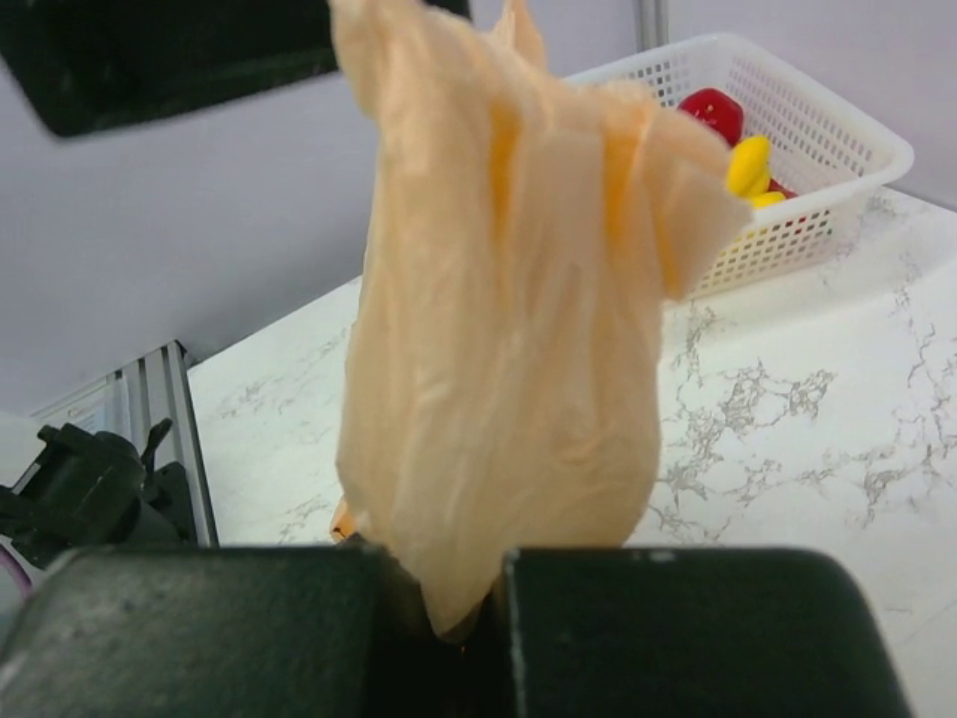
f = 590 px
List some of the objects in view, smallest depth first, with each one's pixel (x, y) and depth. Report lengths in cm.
yellow plastic banana: [769, 198]; 51.0 cm
white plastic basket: [826, 150]; 51.9 cm
red toy fruit: [714, 108]; 60.4 cm

